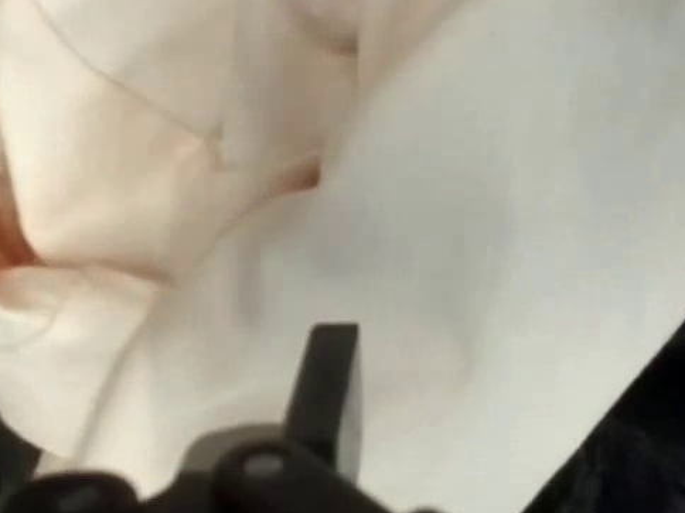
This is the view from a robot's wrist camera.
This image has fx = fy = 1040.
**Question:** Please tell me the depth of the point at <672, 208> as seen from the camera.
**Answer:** Approximately 21.6 cm

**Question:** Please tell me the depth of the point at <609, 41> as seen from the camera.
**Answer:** Approximately 19.4 cm

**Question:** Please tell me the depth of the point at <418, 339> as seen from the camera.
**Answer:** Approximately 20.8 cm

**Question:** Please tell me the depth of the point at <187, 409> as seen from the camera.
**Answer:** Approximately 20.9 cm

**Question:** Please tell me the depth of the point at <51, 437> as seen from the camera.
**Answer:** Approximately 23.0 cm

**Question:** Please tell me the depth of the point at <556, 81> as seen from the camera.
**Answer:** Approximately 19.4 cm

